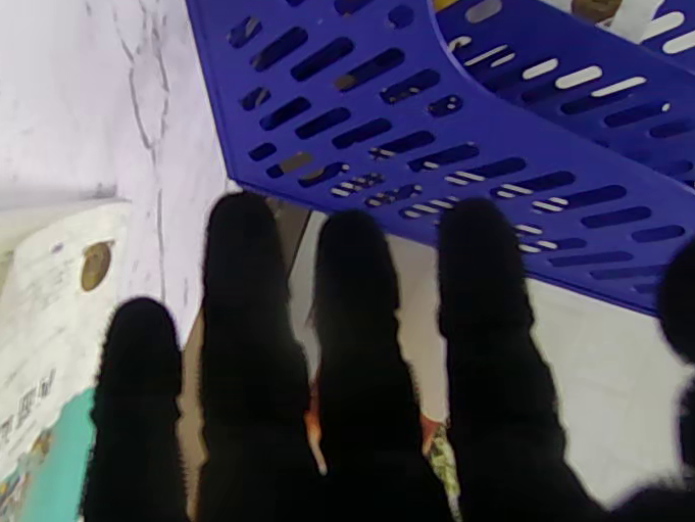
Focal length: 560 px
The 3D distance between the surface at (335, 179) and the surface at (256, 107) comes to 0.06 metres.
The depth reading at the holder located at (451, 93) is 0.27 metres.
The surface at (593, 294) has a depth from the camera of 0.34 metres.
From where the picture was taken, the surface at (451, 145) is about 0.29 metres away.
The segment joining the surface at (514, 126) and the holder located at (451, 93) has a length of 0.03 metres.
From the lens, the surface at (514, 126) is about 0.27 metres away.
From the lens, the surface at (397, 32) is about 0.26 metres away.
